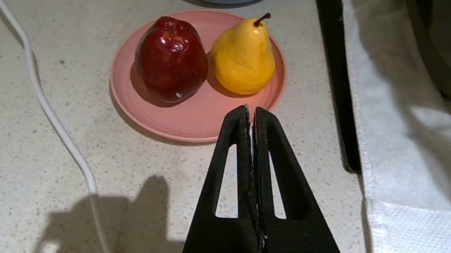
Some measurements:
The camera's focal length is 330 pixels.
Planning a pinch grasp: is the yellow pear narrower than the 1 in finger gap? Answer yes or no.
No.
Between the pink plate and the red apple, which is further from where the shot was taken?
The pink plate is further away.
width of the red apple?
It's about 3 in across.
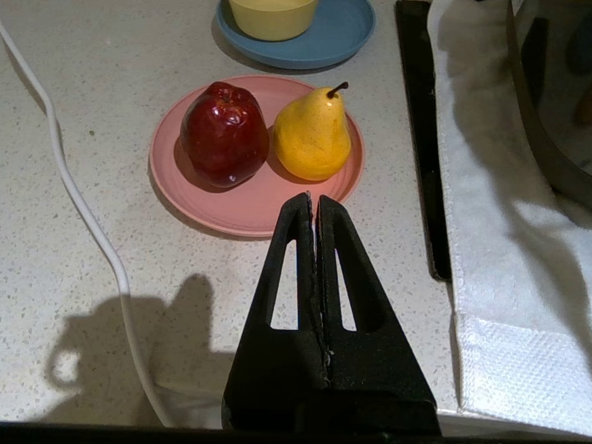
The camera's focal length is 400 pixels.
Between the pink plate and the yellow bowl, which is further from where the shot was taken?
The yellow bowl is further away.
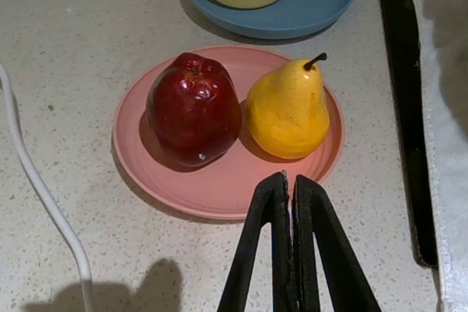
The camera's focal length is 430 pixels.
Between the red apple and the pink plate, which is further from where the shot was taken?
The pink plate is further away.
